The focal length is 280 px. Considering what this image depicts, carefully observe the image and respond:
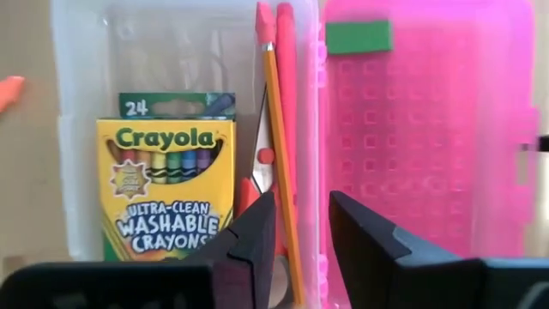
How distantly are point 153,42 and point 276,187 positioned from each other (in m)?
0.120

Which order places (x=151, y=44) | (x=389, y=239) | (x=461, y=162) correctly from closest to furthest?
(x=389, y=239) < (x=151, y=44) < (x=461, y=162)

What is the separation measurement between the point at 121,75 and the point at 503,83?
0.876 feet

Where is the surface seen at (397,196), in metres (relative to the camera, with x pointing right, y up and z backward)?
(0.087, -0.031, -0.204)

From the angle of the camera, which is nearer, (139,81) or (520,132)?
(139,81)

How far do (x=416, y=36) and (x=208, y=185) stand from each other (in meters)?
0.174

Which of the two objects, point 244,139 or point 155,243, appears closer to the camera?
point 155,243

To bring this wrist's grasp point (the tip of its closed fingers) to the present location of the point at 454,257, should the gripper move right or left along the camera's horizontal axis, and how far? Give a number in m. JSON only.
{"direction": "right", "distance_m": 0.027}

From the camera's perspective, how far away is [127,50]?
0.173 metres

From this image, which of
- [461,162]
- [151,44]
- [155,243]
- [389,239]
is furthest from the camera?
[461,162]

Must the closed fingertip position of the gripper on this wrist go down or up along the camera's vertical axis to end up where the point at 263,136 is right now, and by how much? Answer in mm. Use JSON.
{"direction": "up", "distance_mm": 30}

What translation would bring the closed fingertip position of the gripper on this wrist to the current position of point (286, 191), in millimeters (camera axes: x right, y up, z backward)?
(-7, -3, -57)

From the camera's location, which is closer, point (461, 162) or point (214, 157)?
point (214, 157)

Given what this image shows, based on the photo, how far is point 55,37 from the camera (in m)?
0.167

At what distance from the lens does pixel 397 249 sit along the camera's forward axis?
0.063 meters

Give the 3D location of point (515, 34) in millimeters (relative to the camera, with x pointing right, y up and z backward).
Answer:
(183, 94, -214)

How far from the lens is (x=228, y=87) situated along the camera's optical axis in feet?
0.602

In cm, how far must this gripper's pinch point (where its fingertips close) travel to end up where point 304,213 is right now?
5.9

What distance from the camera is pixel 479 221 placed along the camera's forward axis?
20.4cm

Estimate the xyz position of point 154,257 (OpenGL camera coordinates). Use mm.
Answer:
(-69, -57, -153)

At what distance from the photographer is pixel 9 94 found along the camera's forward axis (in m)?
0.161

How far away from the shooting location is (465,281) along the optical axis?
1.57 inches

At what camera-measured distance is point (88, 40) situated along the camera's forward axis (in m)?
0.169

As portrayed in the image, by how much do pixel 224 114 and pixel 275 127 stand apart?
0.123ft

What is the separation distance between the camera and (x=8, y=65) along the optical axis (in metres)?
0.164

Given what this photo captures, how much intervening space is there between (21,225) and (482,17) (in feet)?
1.122
